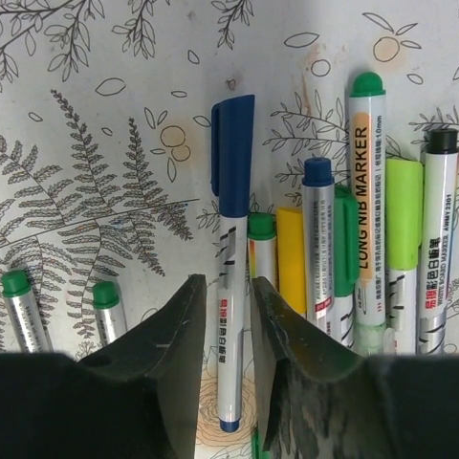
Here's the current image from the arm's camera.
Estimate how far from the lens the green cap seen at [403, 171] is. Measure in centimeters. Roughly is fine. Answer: I'd estimate 14 cm.
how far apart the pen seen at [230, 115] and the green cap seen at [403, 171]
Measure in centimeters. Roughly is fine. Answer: roughly 6 cm
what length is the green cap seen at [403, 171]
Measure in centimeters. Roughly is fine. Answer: Around 4 cm, longest side.
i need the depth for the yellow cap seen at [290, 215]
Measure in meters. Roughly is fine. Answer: About 0.15 m.
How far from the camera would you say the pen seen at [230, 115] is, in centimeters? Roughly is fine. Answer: The pen seen at [230, 115] sits about 13 cm away.
